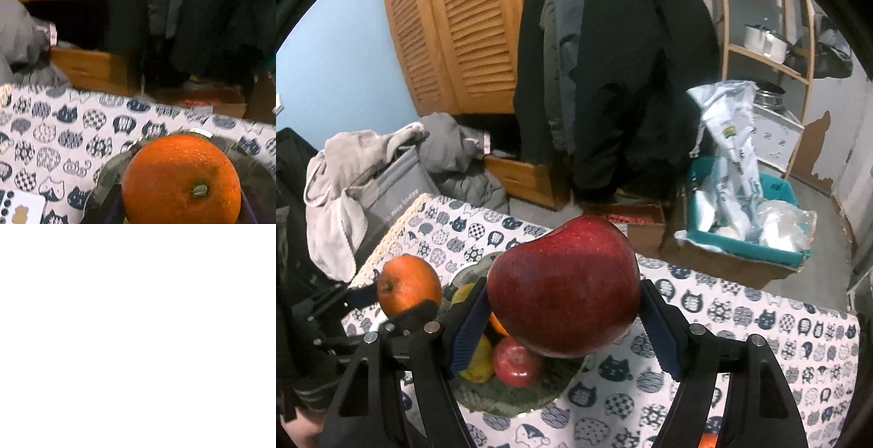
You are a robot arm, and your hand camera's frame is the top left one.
The table @ (43, 147) is at a depth of 33.7 cm.
From the look of it, the white card @ (16, 221) is 25.2 cm from the camera.
The distance from the camera to pixel (8, 194) is 28.0 cm.
Depth-wise, of pixel (122, 152) and pixel (250, 78), the nearer is pixel (122, 152).
The depth of pixel (77, 164) is 32.5 cm.
Looking through the camera, pixel (133, 8) is about 51.6 cm away.
Looking through the camera, pixel (196, 216) is about 8.1 cm away.
Pixel (254, 98) sits 63.7 cm from the camera.
